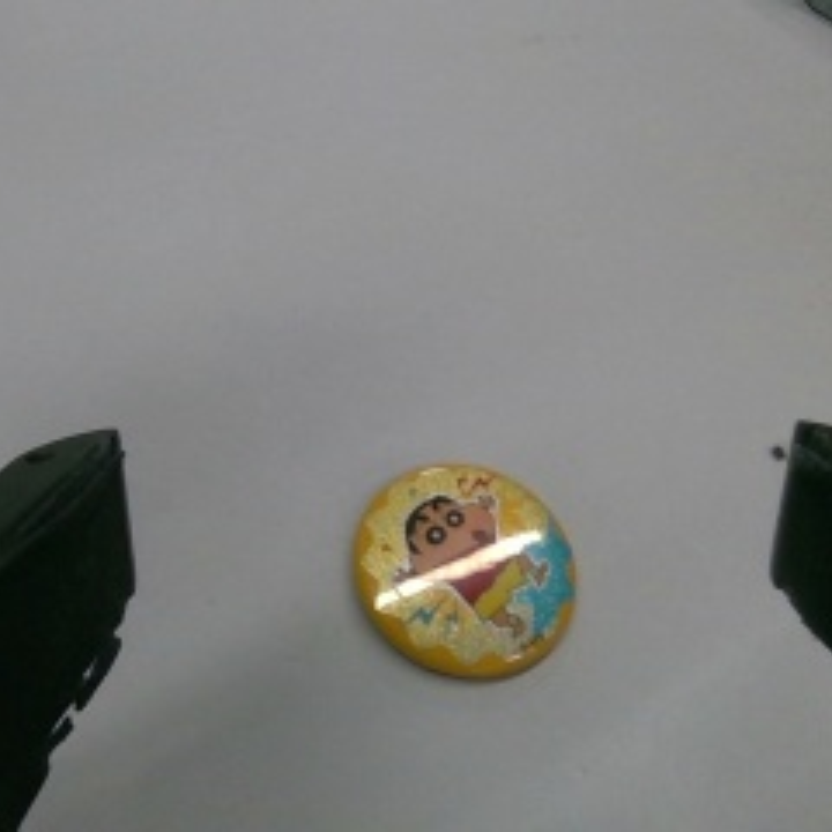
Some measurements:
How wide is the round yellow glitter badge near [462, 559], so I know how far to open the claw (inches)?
about 1.7 in
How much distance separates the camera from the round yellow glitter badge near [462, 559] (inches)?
about 5.8 in
